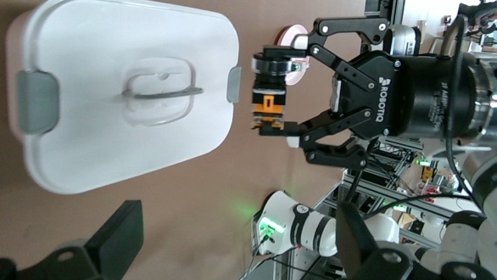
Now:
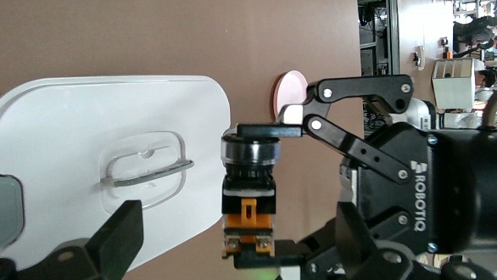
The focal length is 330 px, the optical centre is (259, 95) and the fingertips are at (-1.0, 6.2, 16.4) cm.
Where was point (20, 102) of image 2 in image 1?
[62, 9]
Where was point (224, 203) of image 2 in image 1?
[254, 97]
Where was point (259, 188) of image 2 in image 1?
[275, 89]
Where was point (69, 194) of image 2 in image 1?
[95, 100]
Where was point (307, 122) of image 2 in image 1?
[310, 48]
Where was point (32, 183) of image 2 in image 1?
[67, 84]
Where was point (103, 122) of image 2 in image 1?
[128, 40]
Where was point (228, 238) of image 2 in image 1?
[255, 117]
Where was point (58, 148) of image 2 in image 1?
[89, 57]
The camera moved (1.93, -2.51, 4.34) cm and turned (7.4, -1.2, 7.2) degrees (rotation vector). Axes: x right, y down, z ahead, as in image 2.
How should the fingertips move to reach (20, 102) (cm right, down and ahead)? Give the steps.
Same point in image 1: (62, 9)
Lens distortion: small
Without the rotation = (62, 9) rotated by (-7.4, 1.2, -7.2) degrees = (69, 78)
Disparity in x = 69 - 20 = 49 px
Pixels from centre = 69 - 259 = -190 px
Depth = (focal length * move right - pixels from centre * move ahead) / disparity = (330 * 1.93 - (-190) * 4.34) / 49 = (636.9 - (-824.6)) / 49 = 1461.5 / 49 = 29.8 cm
Right of the camera ~ -21.9 cm
Down from the camera ~ 0.6 cm
Offset = (right, down, depth) - fingertips = (-21.9, 0.6, 29.8) - (-1.0, 6.2, 16.4) = (-20.9, -5.6, 13.4) cm
Between the fingers? no
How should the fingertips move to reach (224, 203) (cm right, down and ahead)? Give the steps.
Same point in image 1: (254, 97)
Lens distortion: small
Without the rotation = (254, 97) rotated by (-7.4, 1.2, -7.2) degrees = (264, 140)
Disparity in y = 140 - 203 = -63 px
Pixels from centre = 140 - 95 = 45 px
Depth = (focal length * move down - pixels from centre * move ahead) / disparity = (330 * (-2.51) - 45 * 4.34) / (-63) = (-828.3 - 195.3) / (-63) = -1023.6 / (-63) = 16.2 cm
Right of the camera = (x - centre x) * depth / focal length = (224 - 259) * 16.2 / 330 = -1.7 cm
Down from the camera = (y - centre y) * depth / focal length = (203 - 95) * 16.2 / 330 = 5.3 cm
Offset = (right, down, depth) - fingertips = (-1.7, 5.3, 16.2) - (-1.0, 6.2, 16.4) = (-0.7, -0.9, -0.2) cm
Between the fingers? yes
